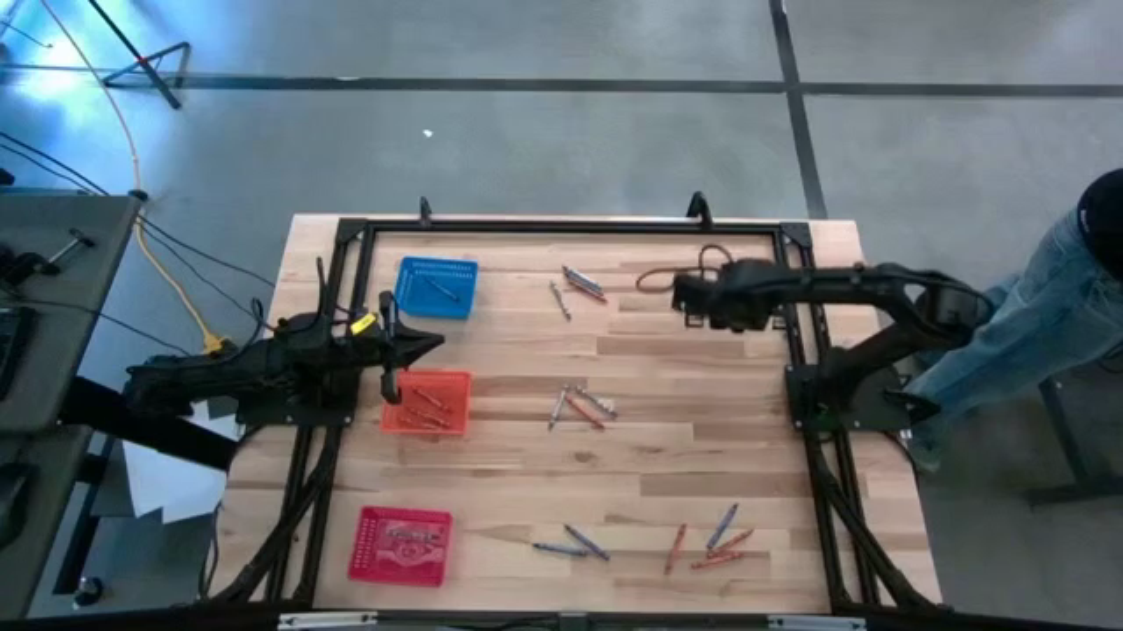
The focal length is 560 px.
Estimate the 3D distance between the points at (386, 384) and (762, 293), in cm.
55.8
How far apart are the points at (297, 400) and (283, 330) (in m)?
0.19
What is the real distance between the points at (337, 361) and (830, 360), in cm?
78.0
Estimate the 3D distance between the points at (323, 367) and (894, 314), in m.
0.80
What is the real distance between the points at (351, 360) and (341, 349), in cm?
2.3
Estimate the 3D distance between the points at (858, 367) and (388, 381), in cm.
71.2
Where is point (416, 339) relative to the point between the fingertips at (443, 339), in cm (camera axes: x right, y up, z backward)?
-4.1, 0.0, 0.7
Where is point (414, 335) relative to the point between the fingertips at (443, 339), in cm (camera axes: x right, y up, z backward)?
-4.2, 0.6, 1.2
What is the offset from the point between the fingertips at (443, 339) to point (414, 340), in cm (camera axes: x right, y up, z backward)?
-4.5, -0.3, 0.1
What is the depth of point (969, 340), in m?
0.67
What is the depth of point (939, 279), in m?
0.70
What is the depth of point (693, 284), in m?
0.87
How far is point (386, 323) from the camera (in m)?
0.89
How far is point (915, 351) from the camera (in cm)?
75.7
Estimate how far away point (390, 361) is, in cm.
86.1
